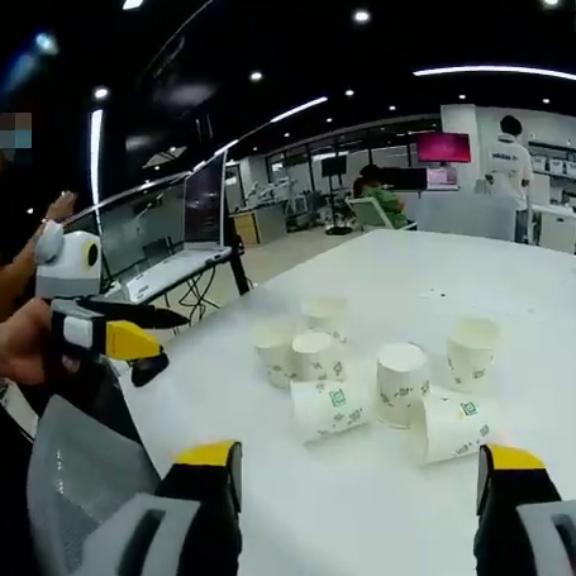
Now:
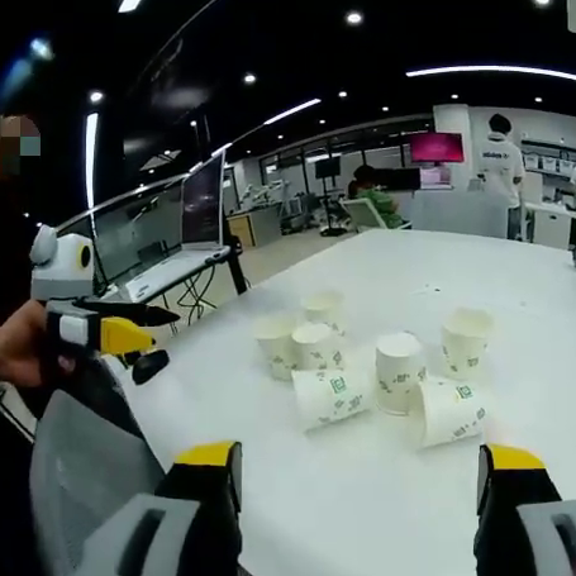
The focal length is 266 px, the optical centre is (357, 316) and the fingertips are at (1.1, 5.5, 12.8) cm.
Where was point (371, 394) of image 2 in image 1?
[371, 407]
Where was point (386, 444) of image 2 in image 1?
[387, 458]
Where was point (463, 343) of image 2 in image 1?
[469, 355]
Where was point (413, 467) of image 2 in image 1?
[414, 482]
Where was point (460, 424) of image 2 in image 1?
[463, 442]
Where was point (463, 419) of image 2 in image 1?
[467, 437]
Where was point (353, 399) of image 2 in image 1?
[353, 412]
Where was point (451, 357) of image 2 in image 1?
[455, 369]
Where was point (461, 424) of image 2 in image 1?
[464, 442]
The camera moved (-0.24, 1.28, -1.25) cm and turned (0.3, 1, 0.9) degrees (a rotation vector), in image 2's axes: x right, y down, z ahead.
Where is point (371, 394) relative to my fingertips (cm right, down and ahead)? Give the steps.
Same point in image 1: (371, 407)
Lens distortion: too large to triangulate
Estimated depth ≈ 30.4 cm
Right of the camera ≈ 1.6 cm
Down from the camera ≈ 9.1 cm
From the fingertips = (right, down, depth) - fingertips = (1.6, 9.1, 30.4) - (1.1, 5.5, 12.8) = (0.5, 3.6, 17.6) cm
Would closing now pinch that exact spot? no
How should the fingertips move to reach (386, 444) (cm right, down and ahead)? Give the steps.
Same point in image 1: (387, 458)
Lens distortion: too large to triangulate
Estimated depth ≈ 27.1 cm
Right of the camera ≈ 3.2 cm
Down from the camera ≈ 14.3 cm
From the fingertips = (right, down, depth) - fingertips = (3.2, 14.3, 27.1) - (1.1, 5.5, 12.8) = (2.1, 8.8, 14.3) cm
Would closing now pinch that exact spot? no
